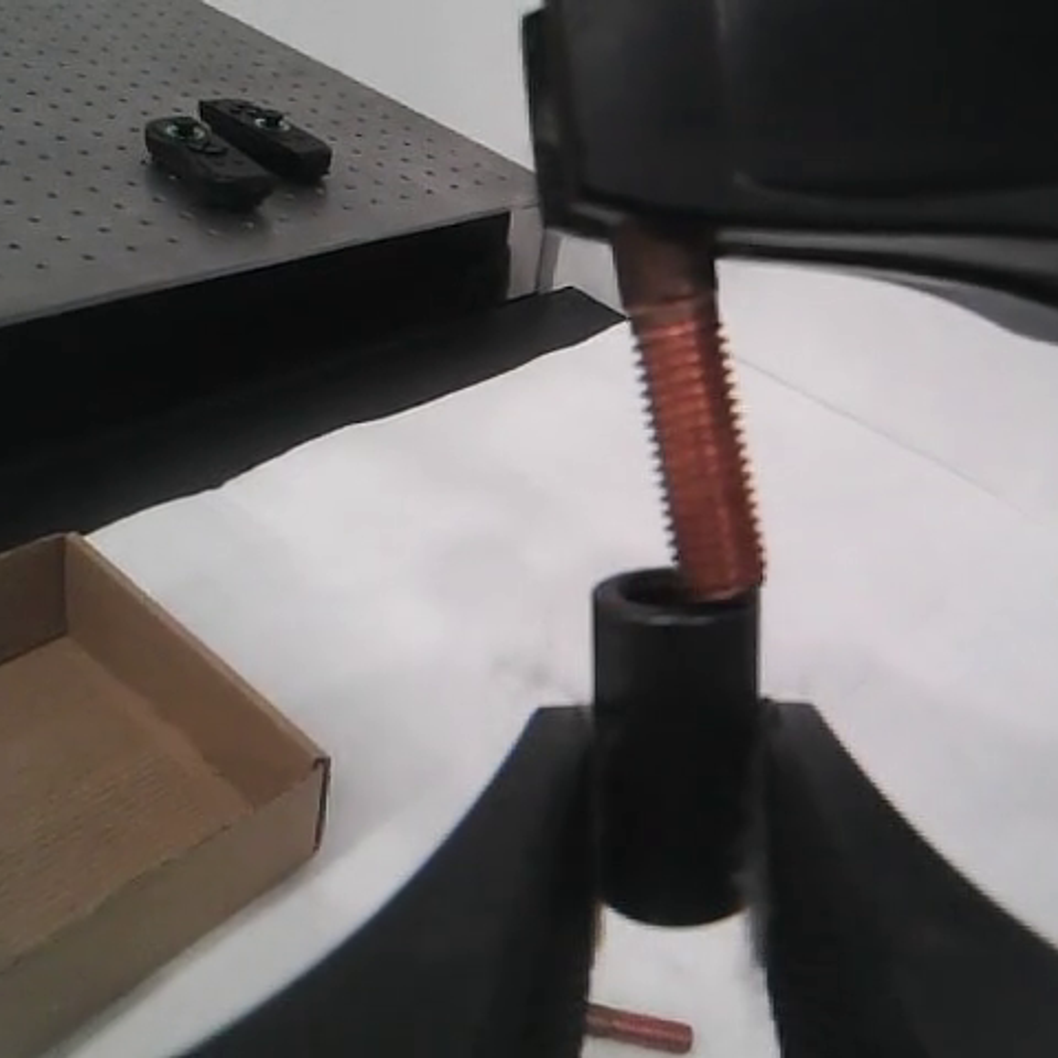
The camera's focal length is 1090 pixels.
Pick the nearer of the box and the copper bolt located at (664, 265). The nearer one is the copper bolt.
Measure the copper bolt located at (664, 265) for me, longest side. Around 3.5 centimeters, longest side.
